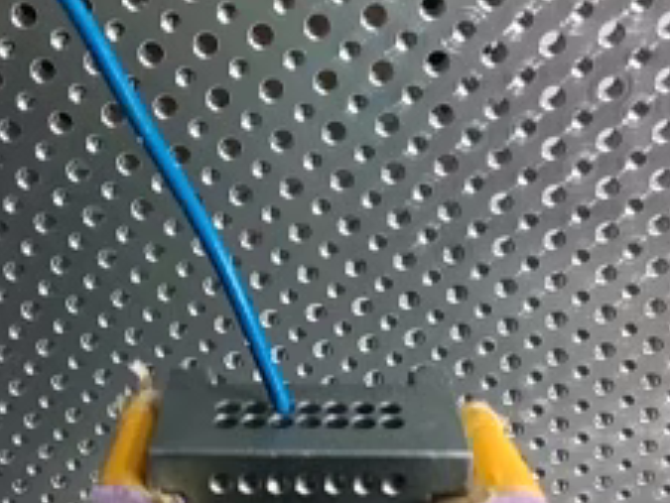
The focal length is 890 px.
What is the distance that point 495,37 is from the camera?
0.321 metres

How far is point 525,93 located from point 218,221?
12.7 centimetres

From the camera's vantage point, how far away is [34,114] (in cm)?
33.2

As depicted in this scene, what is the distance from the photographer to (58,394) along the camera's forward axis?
402 mm

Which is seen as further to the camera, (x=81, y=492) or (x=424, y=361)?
(x=81, y=492)

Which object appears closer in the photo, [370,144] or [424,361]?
[370,144]

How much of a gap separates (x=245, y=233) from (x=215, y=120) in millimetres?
51

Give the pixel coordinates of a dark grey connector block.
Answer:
(305,459)

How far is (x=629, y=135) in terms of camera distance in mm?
342

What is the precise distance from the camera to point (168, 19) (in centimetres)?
31.8

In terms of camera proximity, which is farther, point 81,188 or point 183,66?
point 81,188

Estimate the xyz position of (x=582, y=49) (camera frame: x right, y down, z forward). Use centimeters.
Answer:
(8.7, -7.1, 32.4)

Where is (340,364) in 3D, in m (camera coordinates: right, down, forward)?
(0.003, 0.050, 0.396)

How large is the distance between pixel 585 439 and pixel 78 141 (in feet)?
0.867

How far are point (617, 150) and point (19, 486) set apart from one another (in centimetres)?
31.8

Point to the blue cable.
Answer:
(156, 162)

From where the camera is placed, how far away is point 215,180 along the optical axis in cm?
35.0

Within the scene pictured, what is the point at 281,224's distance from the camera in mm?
358

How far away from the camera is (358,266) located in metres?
0.375
